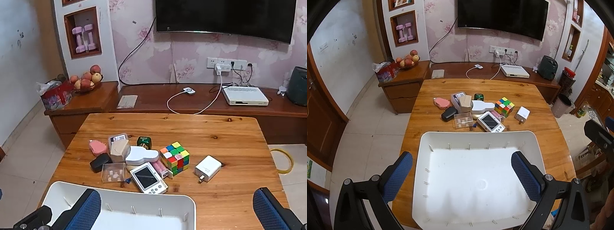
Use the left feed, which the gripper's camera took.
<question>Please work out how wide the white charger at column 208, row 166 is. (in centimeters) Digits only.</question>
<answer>6.3</answer>
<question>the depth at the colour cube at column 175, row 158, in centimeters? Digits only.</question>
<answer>43.0</answer>
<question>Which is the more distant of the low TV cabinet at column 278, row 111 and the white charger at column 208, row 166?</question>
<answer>low TV cabinet</answer>
